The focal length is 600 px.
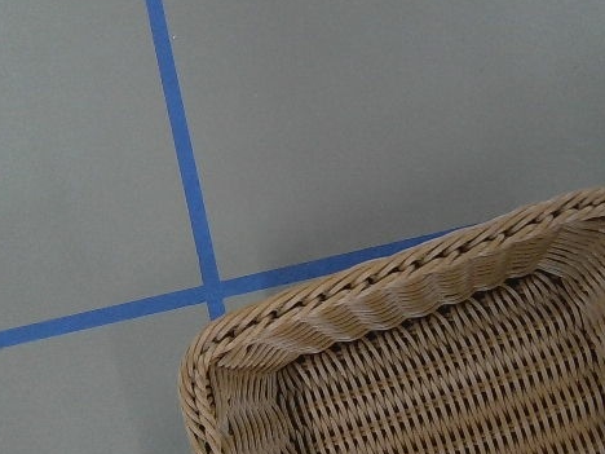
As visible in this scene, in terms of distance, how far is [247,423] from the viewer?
0.304 m

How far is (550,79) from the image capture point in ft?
1.165

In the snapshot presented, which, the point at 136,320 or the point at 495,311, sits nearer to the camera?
the point at 495,311

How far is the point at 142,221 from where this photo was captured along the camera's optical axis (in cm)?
36.7

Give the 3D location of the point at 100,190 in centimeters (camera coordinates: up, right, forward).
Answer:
(2.2, -12.4, 37.2)

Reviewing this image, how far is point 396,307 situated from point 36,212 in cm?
22.8

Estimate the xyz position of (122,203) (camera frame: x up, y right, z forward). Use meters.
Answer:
(0.014, -0.110, 0.370)

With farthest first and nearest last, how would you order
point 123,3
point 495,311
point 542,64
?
point 123,3 > point 542,64 > point 495,311

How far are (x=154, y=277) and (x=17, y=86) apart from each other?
5.99 inches

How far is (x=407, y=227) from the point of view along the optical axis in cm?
35.1

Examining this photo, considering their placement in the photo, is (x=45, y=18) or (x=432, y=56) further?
(x=45, y=18)

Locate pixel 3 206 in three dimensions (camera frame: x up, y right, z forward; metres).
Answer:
(0.013, -0.185, 0.377)

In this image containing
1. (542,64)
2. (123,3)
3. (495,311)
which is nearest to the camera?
(495,311)

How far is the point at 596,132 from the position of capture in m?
0.348

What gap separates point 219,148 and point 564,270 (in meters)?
0.210

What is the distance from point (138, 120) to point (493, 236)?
22.5 cm

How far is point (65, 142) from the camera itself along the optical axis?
1.242 ft

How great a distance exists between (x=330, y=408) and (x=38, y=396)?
0.176 m

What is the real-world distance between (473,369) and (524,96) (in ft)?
0.536

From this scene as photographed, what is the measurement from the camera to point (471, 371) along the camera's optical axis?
31.8 centimetres

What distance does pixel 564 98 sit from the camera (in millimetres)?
353

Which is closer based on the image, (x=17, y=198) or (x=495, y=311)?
(x=495, y=311)

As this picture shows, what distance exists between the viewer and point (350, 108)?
0.364 meters
